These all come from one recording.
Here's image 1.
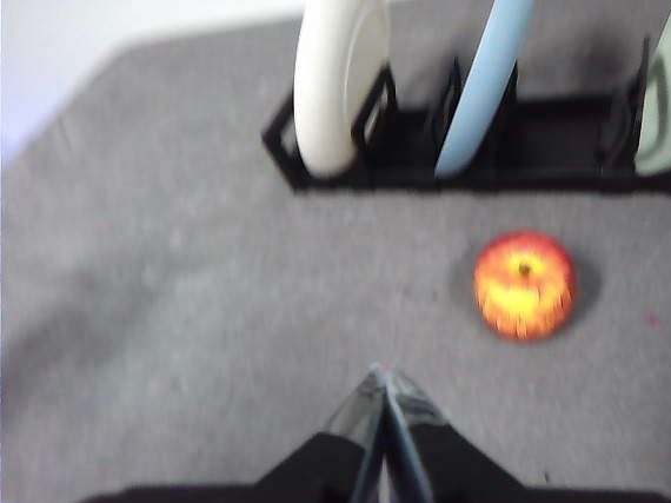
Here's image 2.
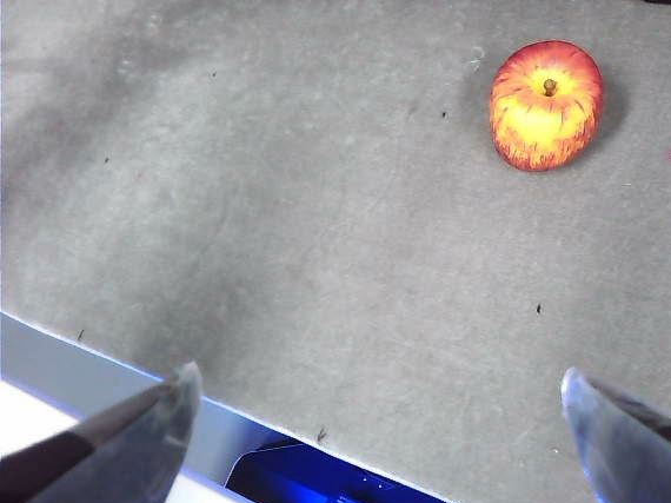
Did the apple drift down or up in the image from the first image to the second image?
Up

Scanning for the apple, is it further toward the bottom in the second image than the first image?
No

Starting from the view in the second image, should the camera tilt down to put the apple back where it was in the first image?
No

